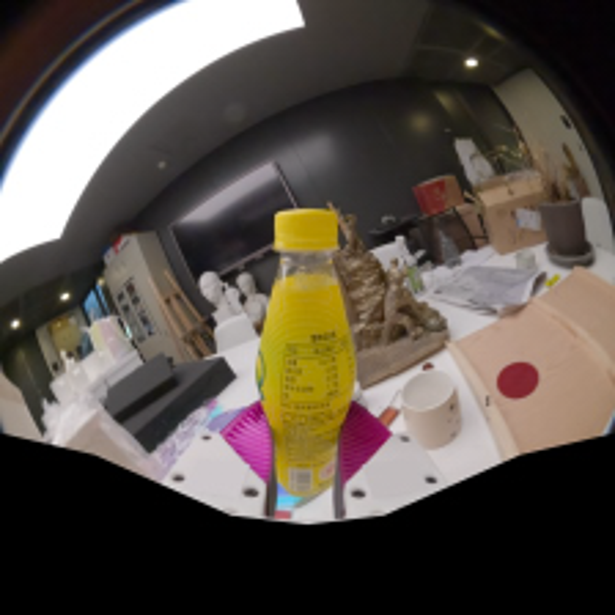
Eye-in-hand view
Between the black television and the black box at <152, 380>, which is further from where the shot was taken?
The black television.

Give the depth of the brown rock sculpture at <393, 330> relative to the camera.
0.572 m.

